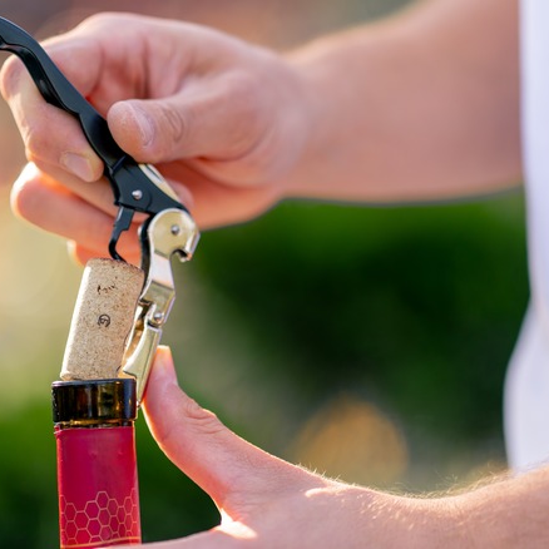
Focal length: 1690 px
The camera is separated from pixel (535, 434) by 78.6 cm.
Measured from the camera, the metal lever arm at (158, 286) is 59.4 cm away.
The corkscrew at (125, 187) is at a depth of 61.2 cm.
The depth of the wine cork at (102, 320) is 56.5 cm.
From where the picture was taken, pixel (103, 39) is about 67.4 cm away.
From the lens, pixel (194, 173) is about 72.2 cm away.
